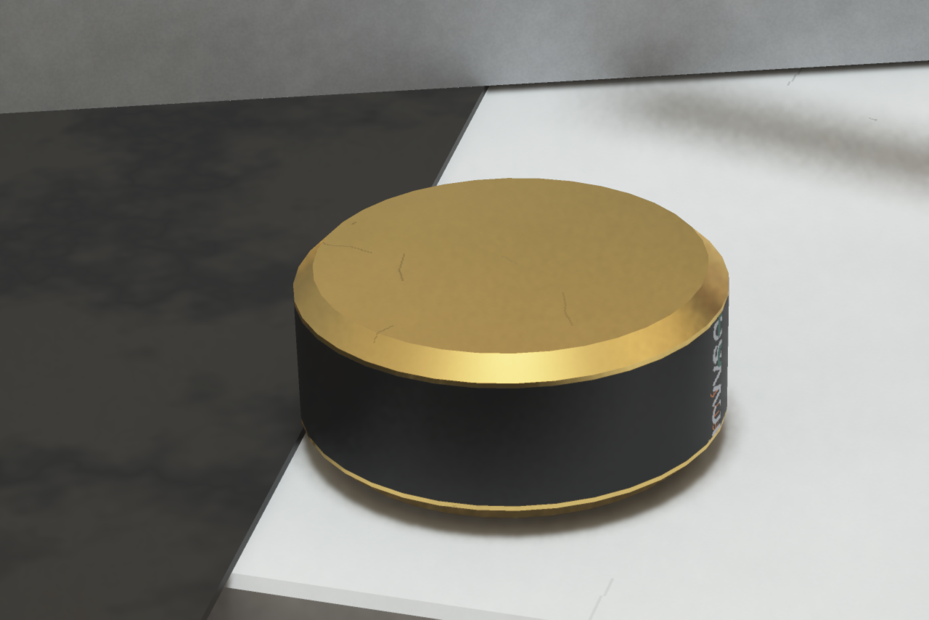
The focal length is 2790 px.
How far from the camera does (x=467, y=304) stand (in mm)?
527

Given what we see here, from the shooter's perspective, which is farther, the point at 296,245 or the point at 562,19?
the point at 562,19

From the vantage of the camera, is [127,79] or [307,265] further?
[127,79]

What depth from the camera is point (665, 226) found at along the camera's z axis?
55.5 cm

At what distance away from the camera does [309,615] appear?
1.676 feet

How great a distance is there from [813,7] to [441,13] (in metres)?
0.095

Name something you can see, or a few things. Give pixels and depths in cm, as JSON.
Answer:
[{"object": "can", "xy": [512, 346], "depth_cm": 51.1}]

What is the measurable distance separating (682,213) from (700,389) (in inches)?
4.84

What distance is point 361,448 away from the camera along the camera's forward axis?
1.728ft

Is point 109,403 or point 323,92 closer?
point 109,403

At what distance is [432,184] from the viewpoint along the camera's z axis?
25.97 inches

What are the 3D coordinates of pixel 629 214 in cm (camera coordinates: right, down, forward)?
(3.3, -1.9, 56.0)

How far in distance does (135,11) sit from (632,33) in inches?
4.94

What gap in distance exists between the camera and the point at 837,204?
2.127 feet

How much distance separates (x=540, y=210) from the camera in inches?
22.15

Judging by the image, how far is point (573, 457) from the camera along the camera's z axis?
0.516 m

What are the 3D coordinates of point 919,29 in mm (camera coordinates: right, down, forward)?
(117, -72, 715)

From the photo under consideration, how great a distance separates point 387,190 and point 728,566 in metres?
0.177
